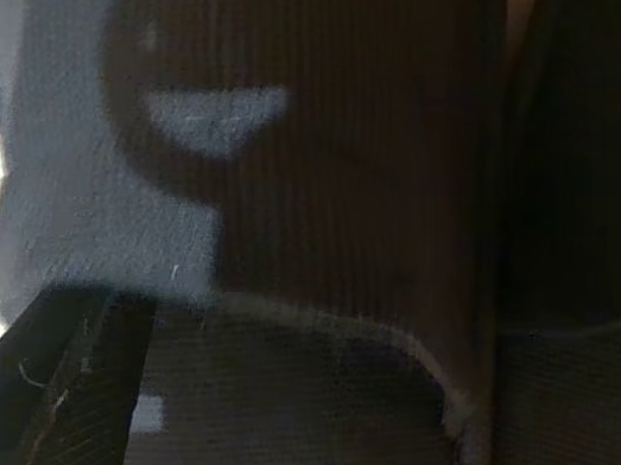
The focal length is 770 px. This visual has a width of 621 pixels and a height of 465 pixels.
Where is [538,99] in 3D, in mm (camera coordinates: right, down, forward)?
(29, -17, 96)

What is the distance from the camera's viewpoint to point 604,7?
0.091 metres

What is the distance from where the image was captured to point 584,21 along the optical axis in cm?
9.3

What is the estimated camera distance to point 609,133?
9.1 cm

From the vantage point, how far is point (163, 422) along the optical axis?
3.94 inches

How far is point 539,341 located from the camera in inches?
3.86

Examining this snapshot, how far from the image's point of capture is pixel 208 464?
3.88 inches

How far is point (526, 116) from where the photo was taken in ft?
0.319

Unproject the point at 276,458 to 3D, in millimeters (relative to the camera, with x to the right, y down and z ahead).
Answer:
(-4, 28, 97)

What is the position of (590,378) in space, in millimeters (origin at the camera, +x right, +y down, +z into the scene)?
(36, 19, 96)

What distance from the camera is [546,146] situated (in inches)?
3.77

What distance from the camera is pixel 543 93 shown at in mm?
96
